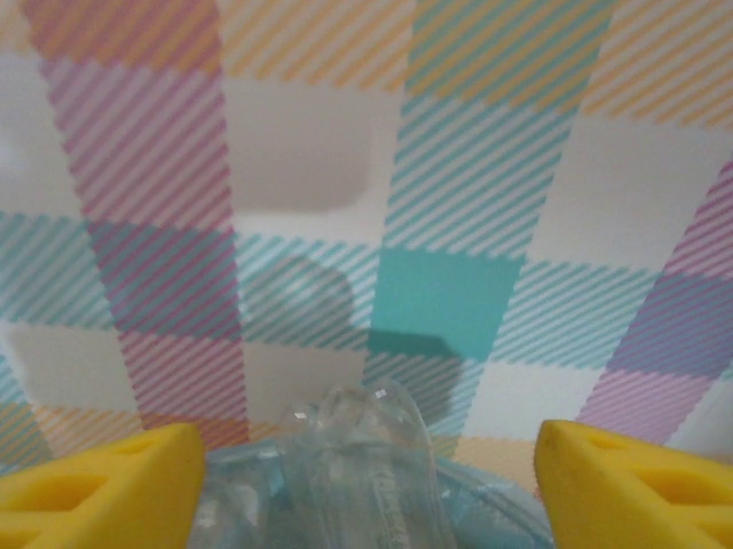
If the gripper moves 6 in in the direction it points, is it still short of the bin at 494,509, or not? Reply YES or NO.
NO.
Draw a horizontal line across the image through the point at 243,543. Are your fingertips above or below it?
Above.
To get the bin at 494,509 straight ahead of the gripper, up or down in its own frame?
Down.
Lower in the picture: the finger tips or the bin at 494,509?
The bin at 494,509.
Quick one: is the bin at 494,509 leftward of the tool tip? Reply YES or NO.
NO.
